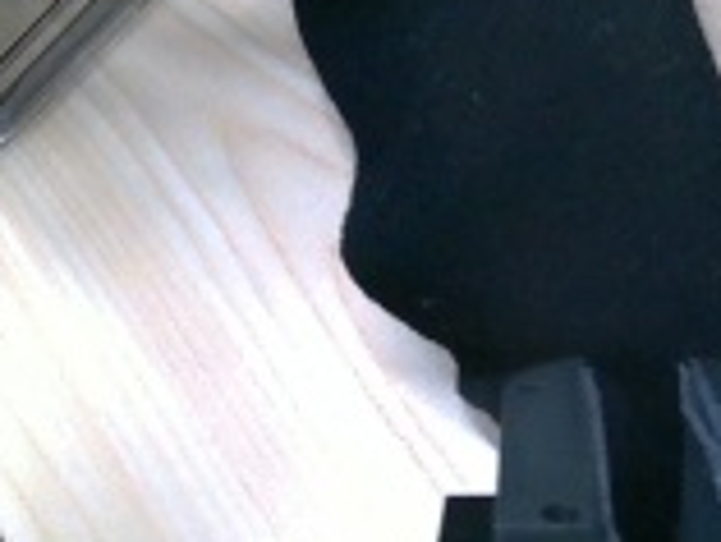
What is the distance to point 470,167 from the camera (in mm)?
139

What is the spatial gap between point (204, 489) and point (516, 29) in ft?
0.266

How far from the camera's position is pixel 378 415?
5.49 inches

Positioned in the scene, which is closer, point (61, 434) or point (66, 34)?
point (61, 434)

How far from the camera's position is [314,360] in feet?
0.495

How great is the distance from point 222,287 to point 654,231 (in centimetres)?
8.1

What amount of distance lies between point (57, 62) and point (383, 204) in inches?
4.23

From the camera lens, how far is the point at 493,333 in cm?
11.9

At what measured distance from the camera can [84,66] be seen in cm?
22.4

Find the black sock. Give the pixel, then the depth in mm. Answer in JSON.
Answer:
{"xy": [516, 107], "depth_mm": 140}

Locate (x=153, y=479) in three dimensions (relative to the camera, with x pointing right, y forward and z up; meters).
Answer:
(-0.031, 0.157, -0.032)

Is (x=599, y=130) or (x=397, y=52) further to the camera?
(x=397, y=52)

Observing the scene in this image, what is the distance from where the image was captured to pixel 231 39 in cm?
20.2

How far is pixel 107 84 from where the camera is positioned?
21.6cm

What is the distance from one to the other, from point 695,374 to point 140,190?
0.412 feet

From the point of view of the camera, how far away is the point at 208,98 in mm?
196

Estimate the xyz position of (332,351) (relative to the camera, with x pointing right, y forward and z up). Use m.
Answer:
(-0.003, 0.150, -0.012)

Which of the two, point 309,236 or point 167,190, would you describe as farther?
point 167,190
